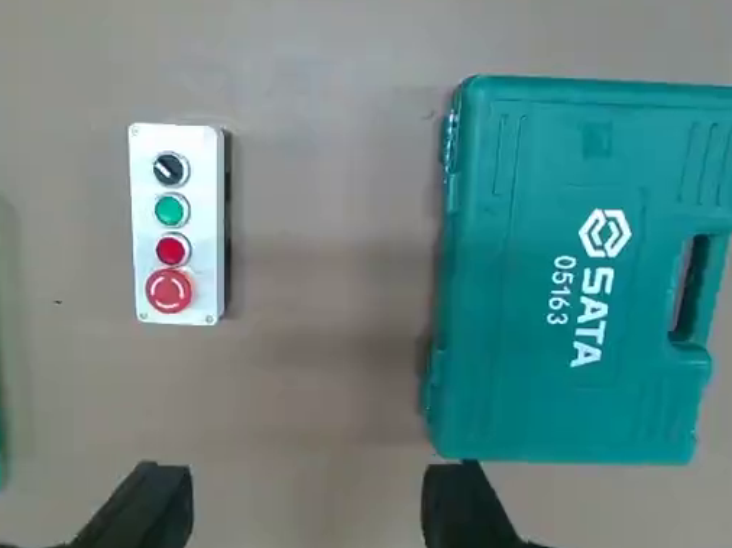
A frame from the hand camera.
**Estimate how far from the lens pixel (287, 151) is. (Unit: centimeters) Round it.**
52

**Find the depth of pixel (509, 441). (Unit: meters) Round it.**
0.52

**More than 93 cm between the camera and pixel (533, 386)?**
no

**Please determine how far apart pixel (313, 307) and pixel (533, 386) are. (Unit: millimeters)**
221

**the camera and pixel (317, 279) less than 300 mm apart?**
no

